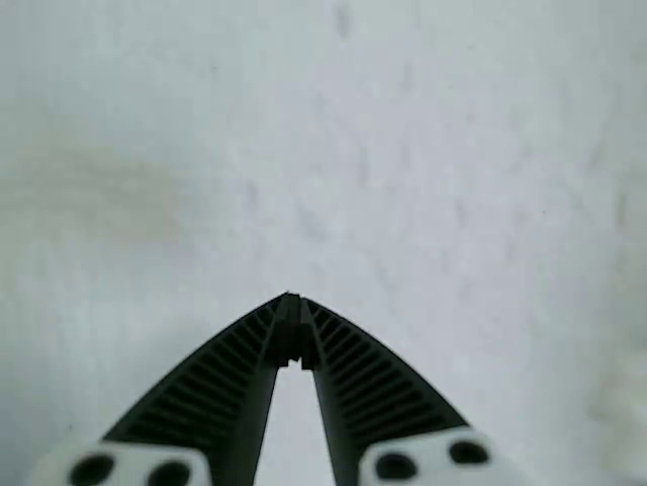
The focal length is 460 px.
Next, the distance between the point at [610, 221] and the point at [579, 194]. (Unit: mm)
17 mm.
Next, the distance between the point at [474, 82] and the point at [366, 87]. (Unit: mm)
41 mm.
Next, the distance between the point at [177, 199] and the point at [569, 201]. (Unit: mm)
154 mm.
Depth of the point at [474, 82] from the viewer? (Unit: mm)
172 mm.
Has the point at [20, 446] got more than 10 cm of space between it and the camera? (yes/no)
Yes.
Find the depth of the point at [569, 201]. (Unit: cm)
18 cm.
